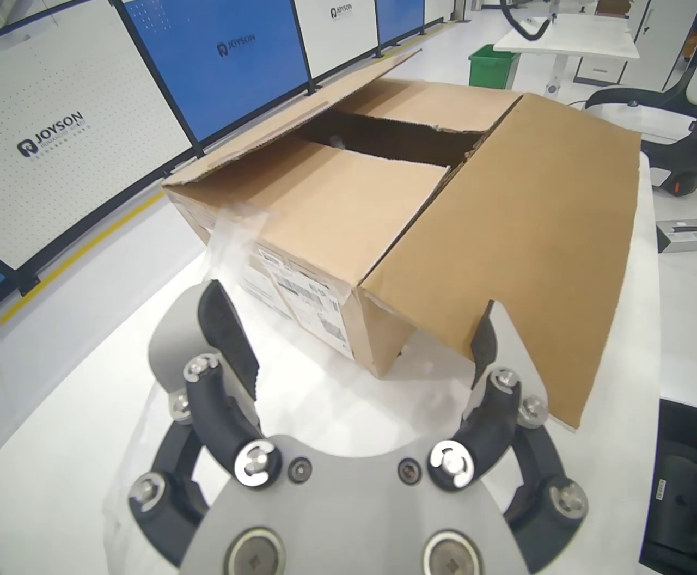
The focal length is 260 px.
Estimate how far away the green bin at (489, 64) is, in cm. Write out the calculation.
Actual span ≈ 26.7 cm
Opposite edges: (470, 63), (516, 69)
Apparent span = √((516 - 470)² + (69 - 63)²) = 46 px
Distance from the camera = focal length × actual span / apparent span = 260 × 26.7 / 46 = 150.9 cm
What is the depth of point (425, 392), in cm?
25.5
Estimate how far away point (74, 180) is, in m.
1.56
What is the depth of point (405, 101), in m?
0.26
